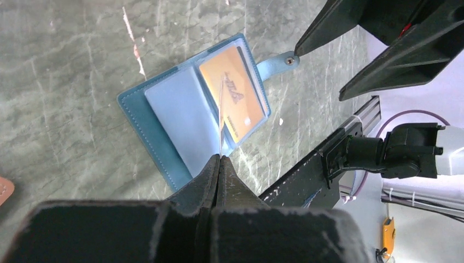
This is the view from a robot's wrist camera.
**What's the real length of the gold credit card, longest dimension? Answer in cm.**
8.5 centimetres

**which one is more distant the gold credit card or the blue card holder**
the gold credit card

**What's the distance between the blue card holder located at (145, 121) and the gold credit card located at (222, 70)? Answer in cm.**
9.1 centimetres

